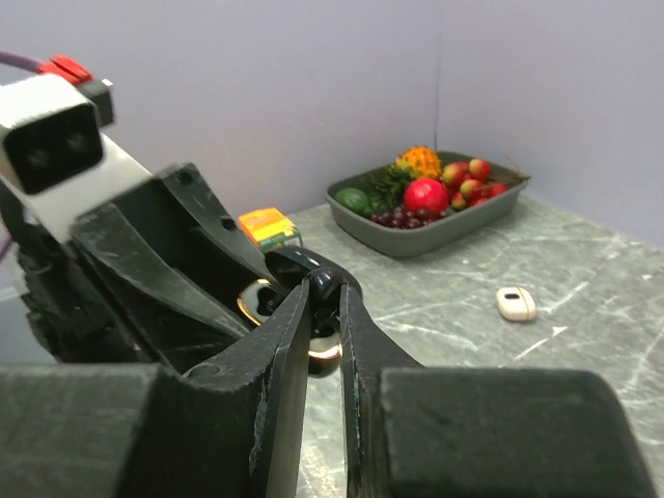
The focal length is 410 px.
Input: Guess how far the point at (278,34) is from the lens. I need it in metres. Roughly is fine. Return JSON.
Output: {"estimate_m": 0.71}
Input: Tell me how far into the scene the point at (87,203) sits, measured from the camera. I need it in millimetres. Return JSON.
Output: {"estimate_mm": 200}
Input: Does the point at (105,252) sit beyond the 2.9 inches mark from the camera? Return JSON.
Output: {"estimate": true}
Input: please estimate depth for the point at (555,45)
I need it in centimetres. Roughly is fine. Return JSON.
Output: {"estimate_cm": 68}
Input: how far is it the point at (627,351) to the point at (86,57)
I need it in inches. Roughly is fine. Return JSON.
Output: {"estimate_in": 32}
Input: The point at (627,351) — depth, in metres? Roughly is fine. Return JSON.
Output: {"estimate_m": 0.47}
